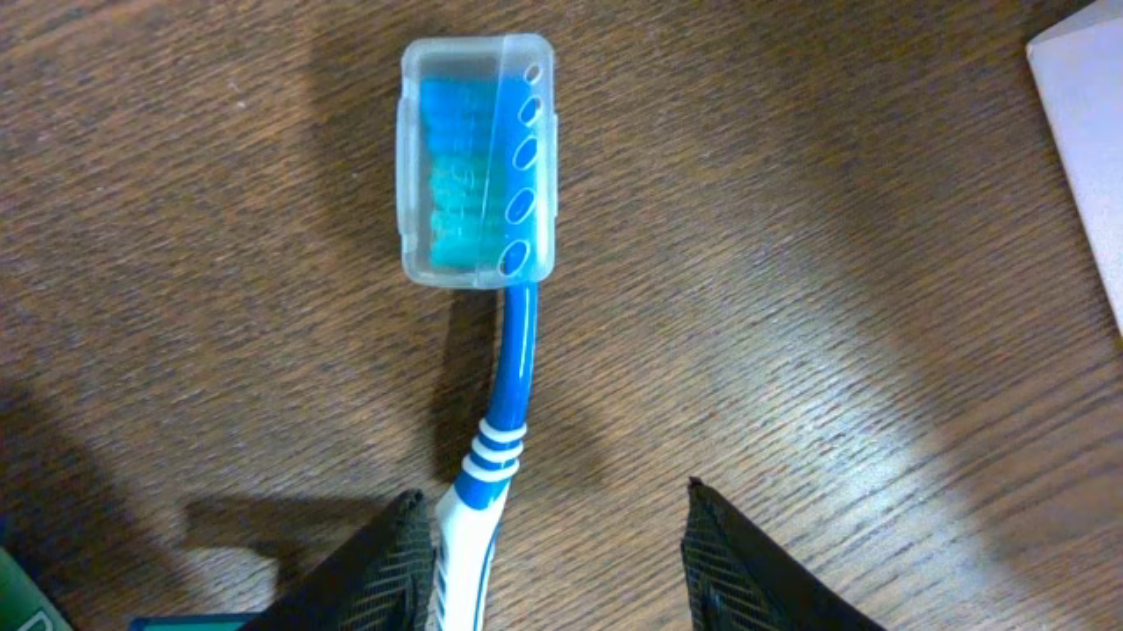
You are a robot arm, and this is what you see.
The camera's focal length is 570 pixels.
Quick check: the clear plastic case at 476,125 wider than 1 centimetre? yes
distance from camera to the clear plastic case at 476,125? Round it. 8 centimetres.
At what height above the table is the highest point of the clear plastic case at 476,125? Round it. Its top is 2 centimetres up.
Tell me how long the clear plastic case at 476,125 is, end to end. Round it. It measures roughly 4 centimetres.
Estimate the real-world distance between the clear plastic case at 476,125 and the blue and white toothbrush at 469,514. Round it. Straight line: 7 centimetres.
